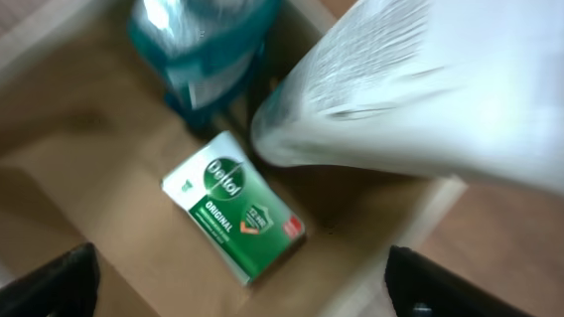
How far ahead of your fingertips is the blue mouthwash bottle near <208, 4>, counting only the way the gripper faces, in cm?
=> 5.2
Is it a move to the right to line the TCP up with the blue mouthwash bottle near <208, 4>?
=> No
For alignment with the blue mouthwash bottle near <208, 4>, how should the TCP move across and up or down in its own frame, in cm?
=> left by 1.5 and up by 6.8
